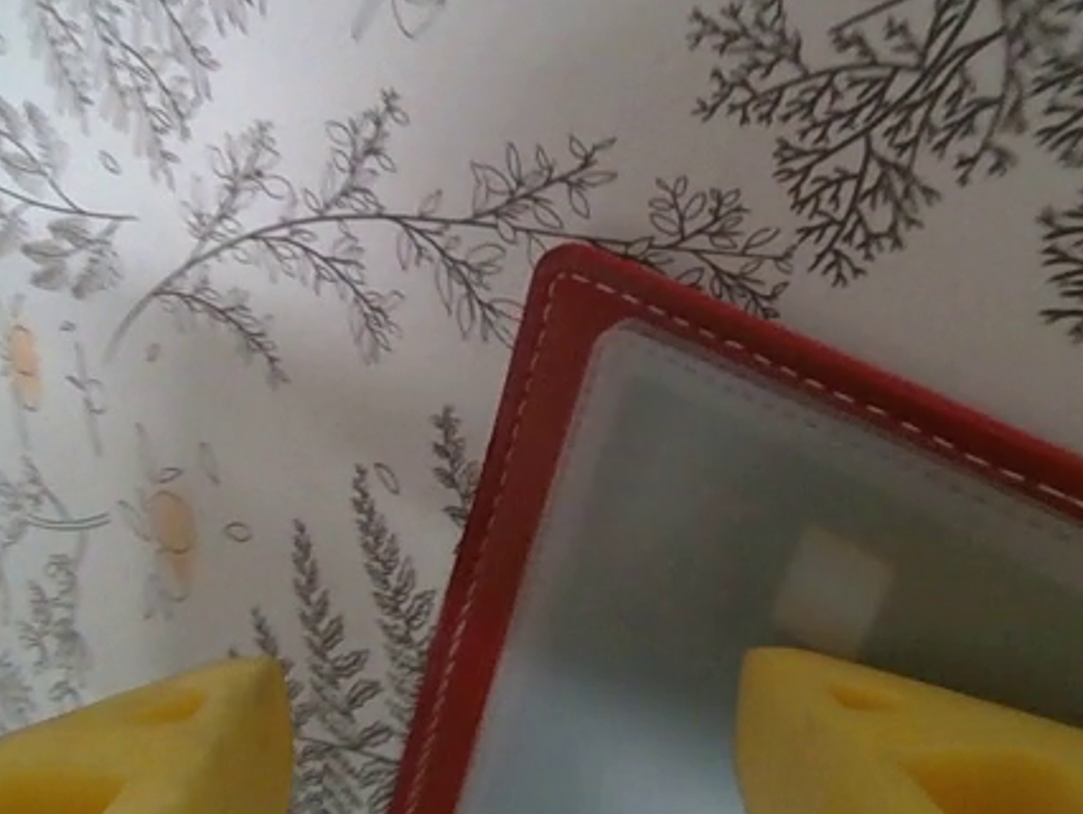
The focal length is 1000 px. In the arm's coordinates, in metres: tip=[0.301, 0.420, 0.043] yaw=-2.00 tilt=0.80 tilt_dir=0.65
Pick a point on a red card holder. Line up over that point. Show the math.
Red card holder: pixel (708, 487)
Where the gripper would land: (643, 628)
Gap right in the picture ≈ 0.009 m
Gap up in the picture ≈ 0.017 m
Picture right, in the arm's axes = (cos(yaw), sin(yaw)) = (cos(-2.00), sin(-2.00)) = (-0.416, -0.909)
Picture up, in the arm's axes = (-sin(yaw), cos(yaw)) = (0.909, -0.416)
Move = gap right × picture right + gap up × picture up = 0.009 × (-0.416, -0.909) + 0.017 × (0.909, -0.416) = (0.012, -0.015) m
New position = tip + move = (0.301, 0.420) + (0.012, -0.015) = (0.313, 0.405) m
Distance to move = √(0.012² + (-0.015)²) = 0.019 m
Lined up before moving (within 0.02 m)? 0.019 < 0.02, so yes
